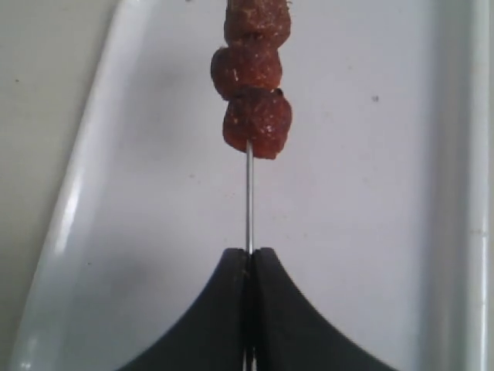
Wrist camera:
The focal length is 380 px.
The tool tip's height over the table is 5.0 cm.
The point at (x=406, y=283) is 0.0 cm above the table.
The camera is 16.9 cm above the table.
